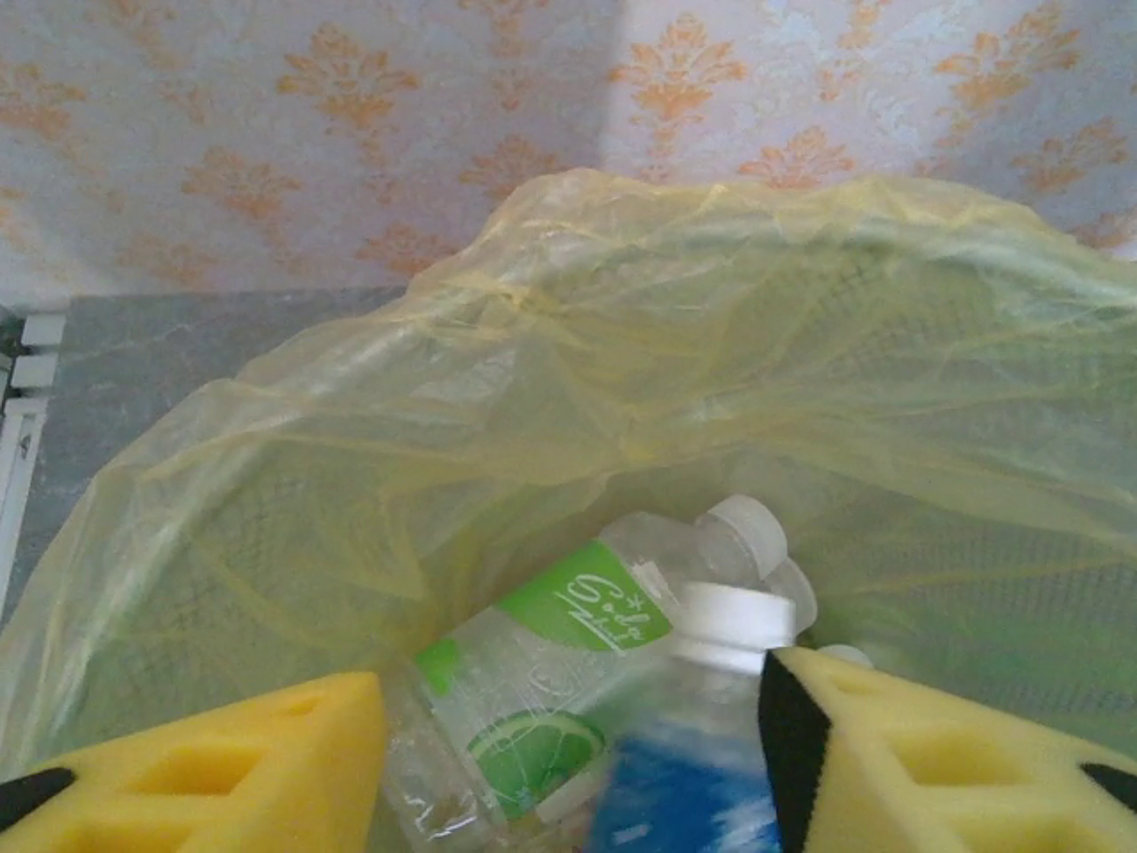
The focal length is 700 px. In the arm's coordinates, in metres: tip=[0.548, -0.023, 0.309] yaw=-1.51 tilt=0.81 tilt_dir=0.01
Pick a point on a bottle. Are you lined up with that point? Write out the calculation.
Bottle: at (523, 693)
Going straight down, the gripper lands at: (555, 689)
Gap right in the image ≈ -0.009 m
Gap up in the image ≈ -0.001 m
Image right, in the arm's axes = (cos(yaw), sin(yaw)) = (cos(-1.51), sin(-1.51)) = (0.061, -0.998)
Image up, in the arm's axes = (-sin(yaw), cos(yaw)) = (0.998, 0.061)
Move = gap right × image right + gap up × image up = -0.009 × (0.061, -0.998) + (-0.001) × (0.998, 0.061) = (-0.002, 0.009) m
Goal = tip + move = (0.548, -0.023) + (-0.002, 0.009) = (0.546, -0.014) m
Length of the move = √((-0.002)² + 0.009²) = 0.009 m
Lined up (within 0.02 m)? 0.009 < 0.02, so yes
